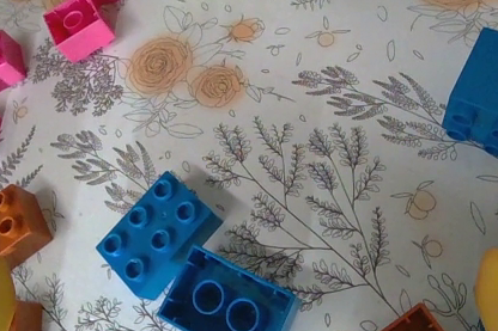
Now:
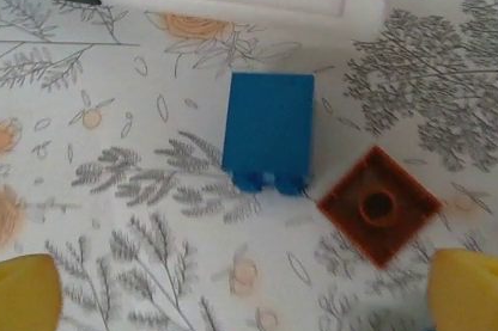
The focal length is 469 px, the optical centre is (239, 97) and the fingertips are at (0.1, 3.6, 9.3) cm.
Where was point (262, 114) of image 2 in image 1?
out of view
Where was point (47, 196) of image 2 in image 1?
[268, 84]
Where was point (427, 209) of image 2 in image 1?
out of view
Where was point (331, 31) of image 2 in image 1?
out of view
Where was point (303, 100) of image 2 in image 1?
out of view
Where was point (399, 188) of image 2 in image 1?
out of view
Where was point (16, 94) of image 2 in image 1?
[267, 3]
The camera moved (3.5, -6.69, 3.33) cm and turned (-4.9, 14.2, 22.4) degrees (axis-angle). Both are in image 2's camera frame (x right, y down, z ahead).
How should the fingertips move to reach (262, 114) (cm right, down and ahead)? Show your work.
Match in image 1: out of view, so can't triangulate
Depth ≈ 17.4 cm
Right of the camera = (x - centre x) * depth / focal length = (262 - 239) * 17.4 / 469 = 0.9 cm
Down from the camera = (y - centre y) * depth / focal length = (114 - 97) * 17.4 / 469 = 0.6 cm
From the fingertips = (right, down, depth) - fingertips = (0.9, 0.6, 17.4) - (0.1, 3.6, 9.3) = (0.8, -3.0, 8.1) cm
Would closing now pinch that exact spot? no
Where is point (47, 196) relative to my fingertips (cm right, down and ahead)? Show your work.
Match in image 1: (268, 84)
Lens distortion: small
Without the rotation = (268, 84) rotated by (4.9, -14.2, -22.4) degrees = (138, 57)
Shift in y = 57 - 196 = -139 px
Pixels from centre = 57 - 97 = -40 px
Depth = (focal length * move down - pixels from centre * move ahead) / shift = (469 * (-6.69) - (-40) * 3.33) / (-139) = (-3137.61 - (-133.2)) / (-139) = -3004.41 / (-139) = 21.6 cm
Right of the camera = (x - centre x) * depth / focal length = (47 - 239) * 21.6 / 469 = -8.8 cm
Down from the camera = (y - centre y) * depth / focal length = (196 - 97) * 21.6 / 469 = 4.6 cm
From the fingertips = (right, down, depth) - fingertips = (-8.8, 4.6, 21.6) - (0.1, 3.6, 9.3) = (-8.9, 1.0, 12.3) cm
Would closing now pinch that exact spot? no
